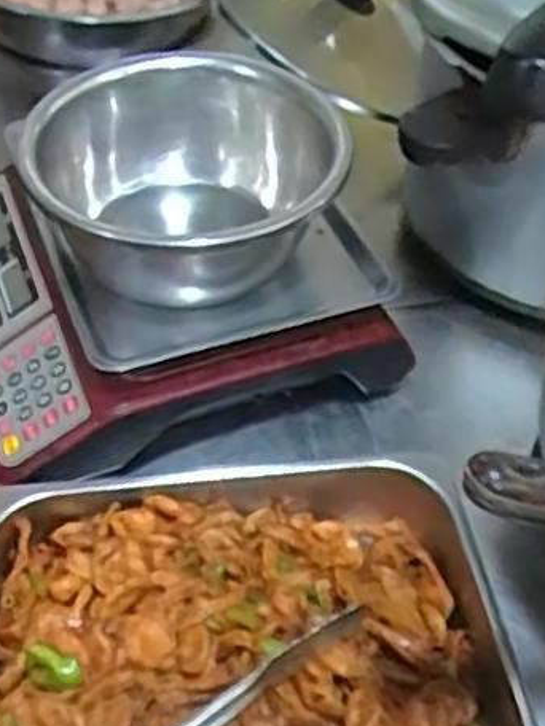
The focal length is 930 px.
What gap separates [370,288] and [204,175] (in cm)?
16.8

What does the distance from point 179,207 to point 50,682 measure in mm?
397

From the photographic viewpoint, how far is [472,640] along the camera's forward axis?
619mm

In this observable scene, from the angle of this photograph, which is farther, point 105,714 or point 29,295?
point 29,295

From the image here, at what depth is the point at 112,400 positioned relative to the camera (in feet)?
2.144

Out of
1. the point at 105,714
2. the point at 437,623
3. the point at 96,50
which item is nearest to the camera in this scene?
the point at 105,714

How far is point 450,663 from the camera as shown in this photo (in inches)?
23.67

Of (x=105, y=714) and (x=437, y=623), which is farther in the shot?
(x=437, y=623)

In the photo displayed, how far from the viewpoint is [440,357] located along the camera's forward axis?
0.826 metres

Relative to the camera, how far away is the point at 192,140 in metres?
0.755

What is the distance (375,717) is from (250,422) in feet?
0.849

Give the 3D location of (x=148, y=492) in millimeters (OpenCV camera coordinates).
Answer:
(-84, 87, 631)

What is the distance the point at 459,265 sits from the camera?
0.800 m

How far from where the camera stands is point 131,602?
0.581 m

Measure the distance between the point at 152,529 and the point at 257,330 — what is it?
15.7cm

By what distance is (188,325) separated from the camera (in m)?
0.665

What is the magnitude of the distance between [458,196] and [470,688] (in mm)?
363

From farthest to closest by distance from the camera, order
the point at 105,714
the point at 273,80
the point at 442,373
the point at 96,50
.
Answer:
the point at 96,50 → the point at 442,373 → the point at 273,80 → the point at 105,714

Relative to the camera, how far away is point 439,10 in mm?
733

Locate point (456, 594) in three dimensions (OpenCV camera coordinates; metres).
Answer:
(0.119, 0.151, 0.638)

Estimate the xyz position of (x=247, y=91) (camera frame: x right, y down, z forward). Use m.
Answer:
(-0.020, -0.214, 0.727)

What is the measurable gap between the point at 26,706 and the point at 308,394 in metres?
0.337

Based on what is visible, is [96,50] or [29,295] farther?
[96,50]
